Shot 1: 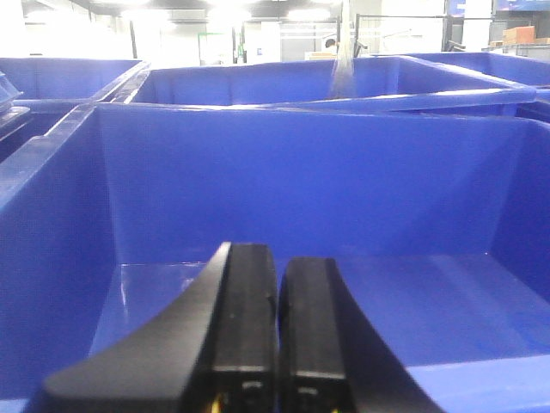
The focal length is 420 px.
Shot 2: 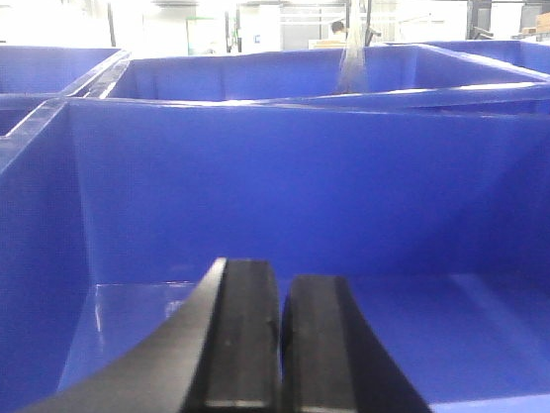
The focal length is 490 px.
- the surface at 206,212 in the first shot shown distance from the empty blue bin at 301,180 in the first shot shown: 4.3in
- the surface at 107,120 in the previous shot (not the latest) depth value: 16.2in
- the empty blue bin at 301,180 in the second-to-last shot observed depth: 18.2in
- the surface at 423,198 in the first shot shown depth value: 19.4in
